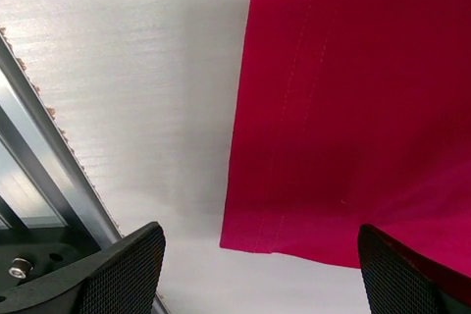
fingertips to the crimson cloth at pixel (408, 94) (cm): 7.3
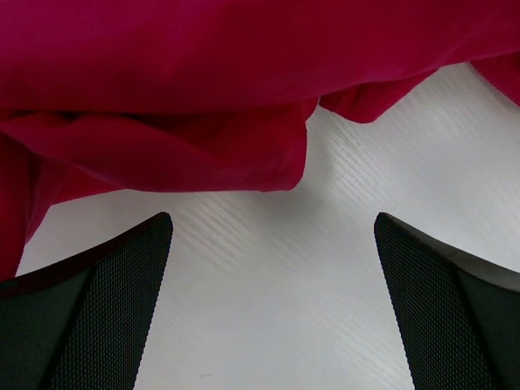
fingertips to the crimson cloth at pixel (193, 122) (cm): 5.4
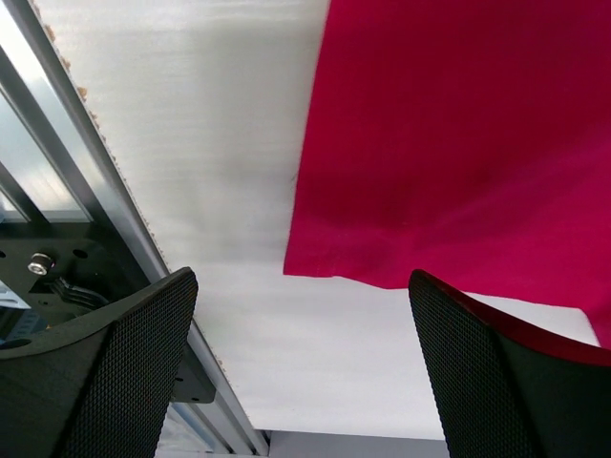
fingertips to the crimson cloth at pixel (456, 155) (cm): 7.2
